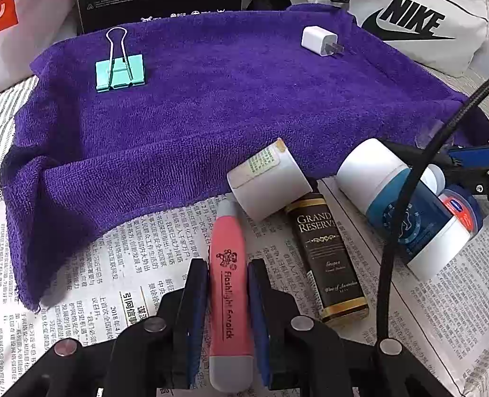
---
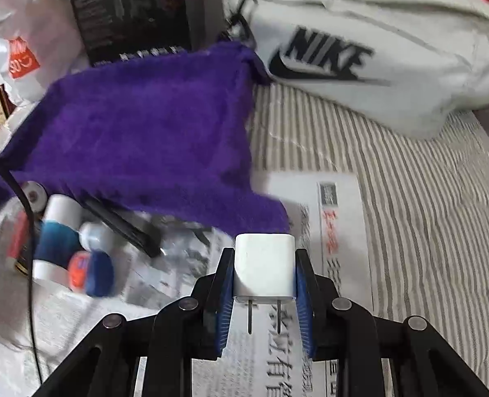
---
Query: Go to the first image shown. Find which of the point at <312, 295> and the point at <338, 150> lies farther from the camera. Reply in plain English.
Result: It's the point at <338, 150>.
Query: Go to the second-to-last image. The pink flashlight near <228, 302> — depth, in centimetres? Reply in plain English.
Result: It's about 10.6 centimeters away.
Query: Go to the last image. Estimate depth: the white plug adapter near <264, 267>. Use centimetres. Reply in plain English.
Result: That's 10.3 centimeters.
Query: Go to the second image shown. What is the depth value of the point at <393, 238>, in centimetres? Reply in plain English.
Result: 17.5 centimeters from the camera.
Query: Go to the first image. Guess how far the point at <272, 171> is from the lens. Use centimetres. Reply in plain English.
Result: 12.8 centimeters from the camera.
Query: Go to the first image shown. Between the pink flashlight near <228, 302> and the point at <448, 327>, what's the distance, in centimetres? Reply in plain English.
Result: ~11.5 centimeters
